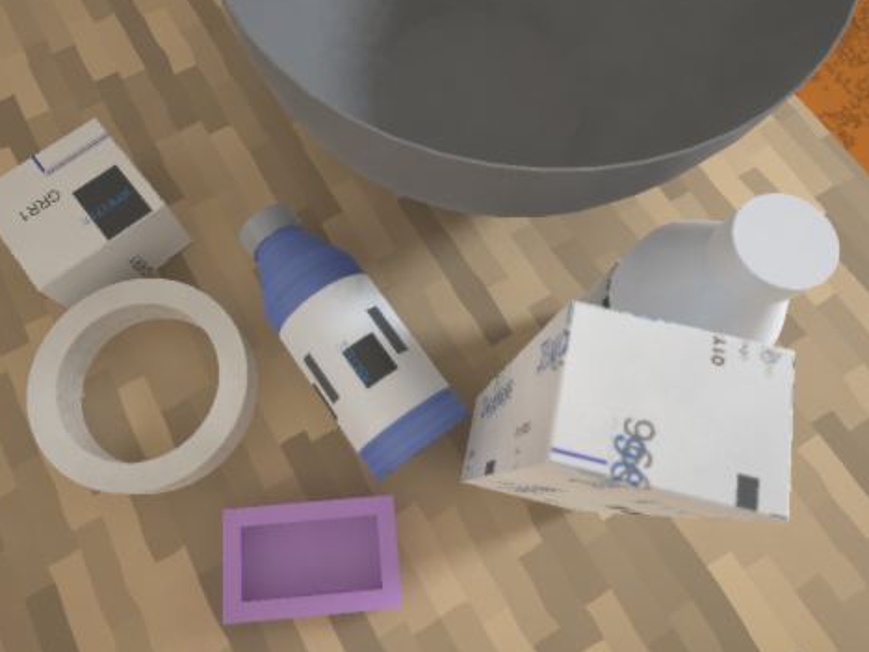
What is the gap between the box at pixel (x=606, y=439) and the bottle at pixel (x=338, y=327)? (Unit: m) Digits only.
0.005
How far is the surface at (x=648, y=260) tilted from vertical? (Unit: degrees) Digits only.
29
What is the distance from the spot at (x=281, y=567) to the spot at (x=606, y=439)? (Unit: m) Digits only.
0.177
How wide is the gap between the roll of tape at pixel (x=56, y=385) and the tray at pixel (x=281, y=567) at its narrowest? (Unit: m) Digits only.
0.021
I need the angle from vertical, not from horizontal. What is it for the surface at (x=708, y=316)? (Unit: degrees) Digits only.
29
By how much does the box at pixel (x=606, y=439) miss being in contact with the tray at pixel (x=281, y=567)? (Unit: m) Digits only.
0.034
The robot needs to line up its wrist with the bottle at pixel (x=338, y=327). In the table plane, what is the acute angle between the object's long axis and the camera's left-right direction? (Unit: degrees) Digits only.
53
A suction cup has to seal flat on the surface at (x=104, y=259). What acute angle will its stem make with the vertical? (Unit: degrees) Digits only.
89
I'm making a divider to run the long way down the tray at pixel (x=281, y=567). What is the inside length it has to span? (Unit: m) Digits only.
0.061
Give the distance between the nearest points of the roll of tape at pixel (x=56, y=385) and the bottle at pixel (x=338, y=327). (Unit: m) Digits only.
0.015
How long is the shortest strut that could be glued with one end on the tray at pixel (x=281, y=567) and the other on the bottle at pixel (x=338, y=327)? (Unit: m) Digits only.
0.007
